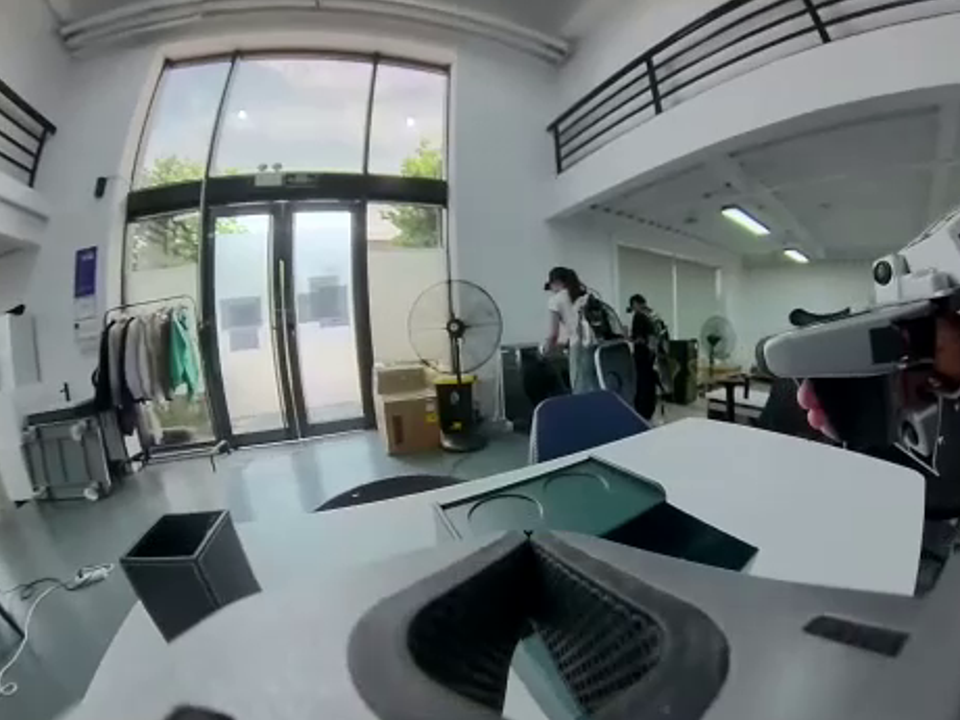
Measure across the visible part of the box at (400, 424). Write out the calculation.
True span ≈ 53.1 cm
Opposite edges: (378, 428), (438, 418)
Apparent span = √((438 - 378)² + (428 - 418)²) = 61 px
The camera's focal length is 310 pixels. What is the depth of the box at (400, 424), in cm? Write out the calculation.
Distance from the camera = focal length · true span / apparent span = 310 · 53.1 / 61 = 269.9 cm
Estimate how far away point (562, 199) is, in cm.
351.4
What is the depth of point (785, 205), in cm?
314.0
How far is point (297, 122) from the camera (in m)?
2.406
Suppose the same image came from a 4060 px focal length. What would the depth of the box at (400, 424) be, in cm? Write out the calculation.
Distance from the camera = focal length · true span / apparent span = 4060 · 53.1 / 61 = 3534.2 cm
